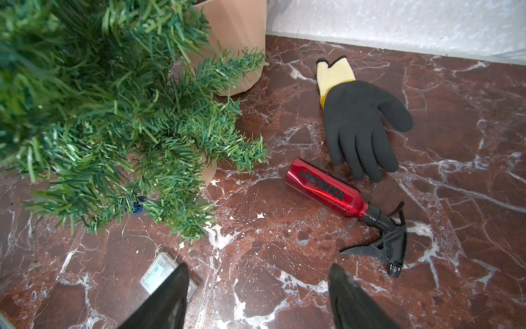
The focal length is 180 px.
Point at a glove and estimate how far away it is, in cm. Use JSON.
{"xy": [351, 99], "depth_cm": 32.9}
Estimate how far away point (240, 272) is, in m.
0.29
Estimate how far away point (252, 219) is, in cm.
31.4
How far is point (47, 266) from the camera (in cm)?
34.5
